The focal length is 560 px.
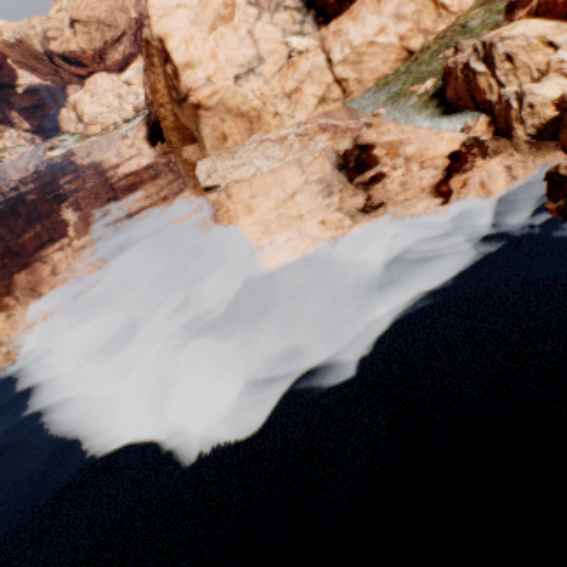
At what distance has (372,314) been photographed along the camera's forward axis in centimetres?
1800

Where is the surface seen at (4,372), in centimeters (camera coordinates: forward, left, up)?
(2388, 1134, -340)

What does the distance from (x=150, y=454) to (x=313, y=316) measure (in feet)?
21.2

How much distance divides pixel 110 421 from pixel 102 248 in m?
19.1

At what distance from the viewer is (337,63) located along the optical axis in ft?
161

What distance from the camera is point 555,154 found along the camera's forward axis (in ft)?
77.3

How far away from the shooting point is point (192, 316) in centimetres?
2229

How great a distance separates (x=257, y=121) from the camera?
48759mm

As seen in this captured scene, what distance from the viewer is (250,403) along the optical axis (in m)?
16.3

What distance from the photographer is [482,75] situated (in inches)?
1180

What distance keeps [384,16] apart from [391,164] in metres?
26.3

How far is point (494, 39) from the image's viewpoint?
29.1 m

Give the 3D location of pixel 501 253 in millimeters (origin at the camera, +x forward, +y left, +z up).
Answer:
(18359, -7136, 1060)

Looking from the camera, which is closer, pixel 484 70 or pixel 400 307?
pixel 400 307

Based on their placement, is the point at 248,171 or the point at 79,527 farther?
the point at 248,171

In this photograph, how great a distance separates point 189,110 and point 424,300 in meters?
41.7

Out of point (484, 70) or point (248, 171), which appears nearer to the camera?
point (484, 70)

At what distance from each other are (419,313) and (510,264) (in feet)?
11.2

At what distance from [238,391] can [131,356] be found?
5933mm

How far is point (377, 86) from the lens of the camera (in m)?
46.7

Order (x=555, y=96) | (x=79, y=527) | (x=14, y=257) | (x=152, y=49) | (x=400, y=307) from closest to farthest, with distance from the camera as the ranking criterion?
(x=79, y=527), (x=400, y=307), (x=555, y=96), (x=14, y=257), (x=152, y=49)

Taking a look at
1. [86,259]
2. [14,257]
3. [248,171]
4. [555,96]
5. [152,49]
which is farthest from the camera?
[152,49]

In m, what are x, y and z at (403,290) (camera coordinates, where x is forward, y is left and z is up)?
(18.58, -3.94, -0.11)
